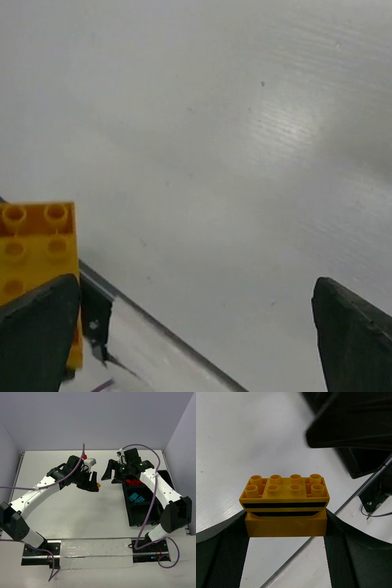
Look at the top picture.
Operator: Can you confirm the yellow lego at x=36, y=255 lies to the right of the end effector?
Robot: no
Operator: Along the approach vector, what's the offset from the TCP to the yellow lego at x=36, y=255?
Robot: Roughly 2.6cm.
